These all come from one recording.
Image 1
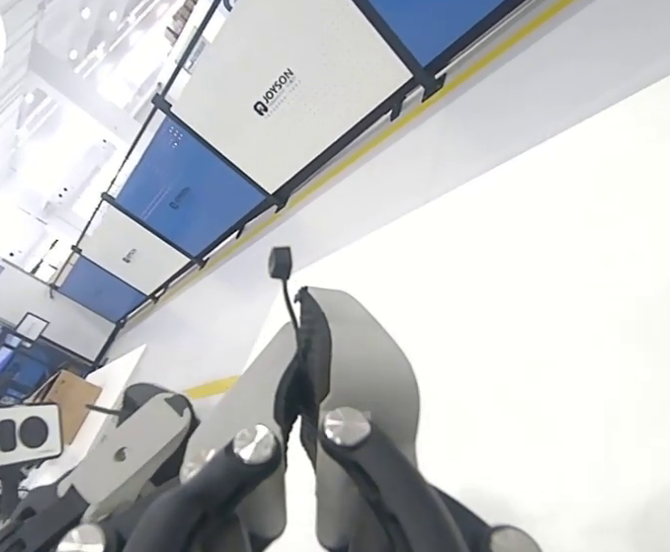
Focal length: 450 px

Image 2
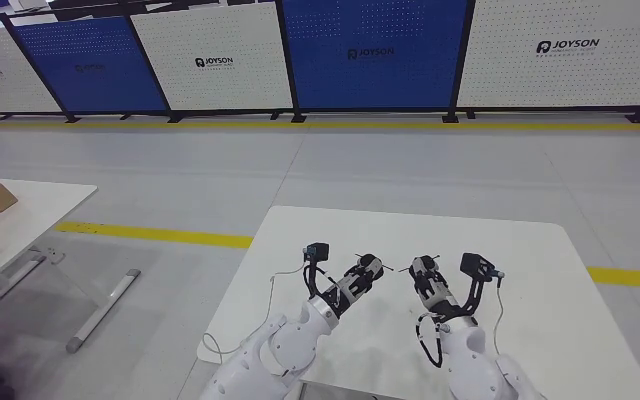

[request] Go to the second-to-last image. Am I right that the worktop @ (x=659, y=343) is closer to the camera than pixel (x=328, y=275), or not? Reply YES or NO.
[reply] YES
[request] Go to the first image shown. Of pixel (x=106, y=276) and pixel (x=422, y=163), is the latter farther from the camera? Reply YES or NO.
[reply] NO
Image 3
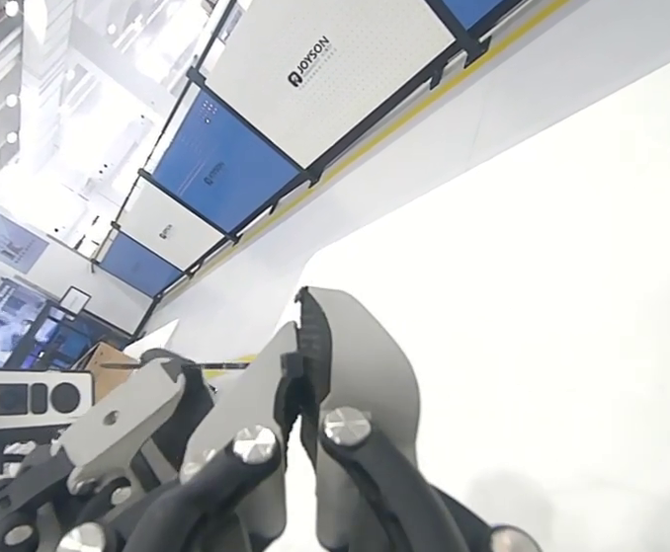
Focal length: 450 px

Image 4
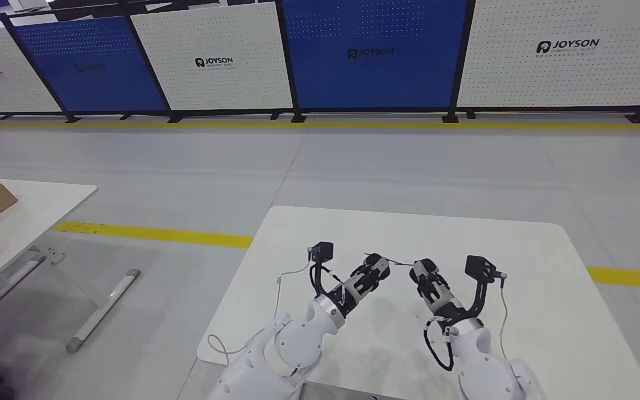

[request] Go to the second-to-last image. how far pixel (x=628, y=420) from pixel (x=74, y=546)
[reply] 0.266 meters
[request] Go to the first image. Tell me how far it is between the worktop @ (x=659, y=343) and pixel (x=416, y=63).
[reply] 1.954 meters
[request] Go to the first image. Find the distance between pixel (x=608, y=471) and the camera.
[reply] 0.234 meters
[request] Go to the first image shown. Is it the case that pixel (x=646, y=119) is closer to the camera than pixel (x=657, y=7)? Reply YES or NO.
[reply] YES
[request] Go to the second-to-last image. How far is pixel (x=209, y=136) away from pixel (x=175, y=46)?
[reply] 3.237 meters
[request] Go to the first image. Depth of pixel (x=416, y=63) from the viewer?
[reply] 1.968 meters
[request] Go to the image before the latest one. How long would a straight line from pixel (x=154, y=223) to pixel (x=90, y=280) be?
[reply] 1.056 meters
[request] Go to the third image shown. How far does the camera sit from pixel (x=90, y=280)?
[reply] 4.307 meters
